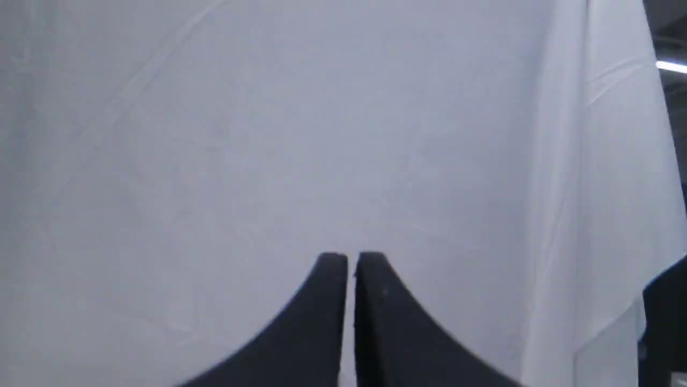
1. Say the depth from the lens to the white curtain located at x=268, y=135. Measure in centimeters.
64.5 centimeters
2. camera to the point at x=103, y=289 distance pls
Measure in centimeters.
62.2 centimeters
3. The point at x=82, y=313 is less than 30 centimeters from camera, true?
no
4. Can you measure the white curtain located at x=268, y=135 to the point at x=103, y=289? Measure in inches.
11.5 inches
